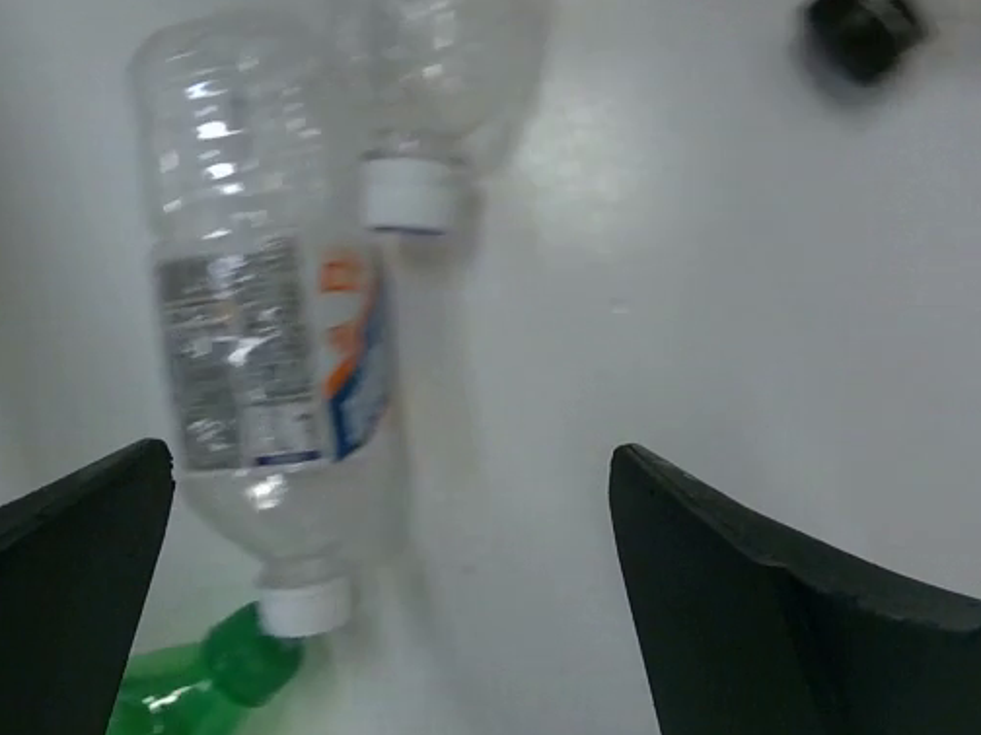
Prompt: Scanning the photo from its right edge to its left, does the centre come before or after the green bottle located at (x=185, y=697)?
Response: before

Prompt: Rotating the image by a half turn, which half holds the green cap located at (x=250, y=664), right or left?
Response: right

